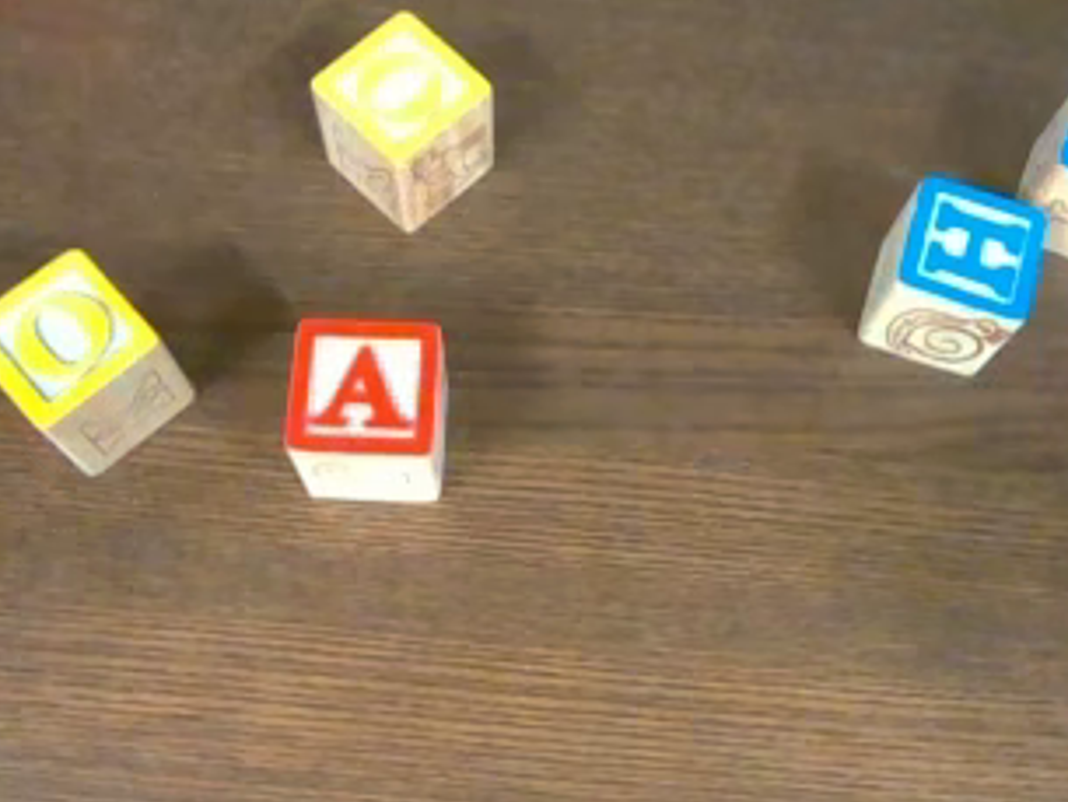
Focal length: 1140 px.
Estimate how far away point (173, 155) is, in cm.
28.5
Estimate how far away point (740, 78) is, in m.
0.302
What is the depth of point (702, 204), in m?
0.289
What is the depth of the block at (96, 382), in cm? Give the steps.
Real size ≈ 4.1 cm
Opposite edges: (18, 289), (144, 439)
Size in the image = √((144 − 18)² + (439 − 289)²) = 196 px
Distance from the camera = focal length × real size / size in the image = 1140 × 4.1 / 196 = 23.8 cm
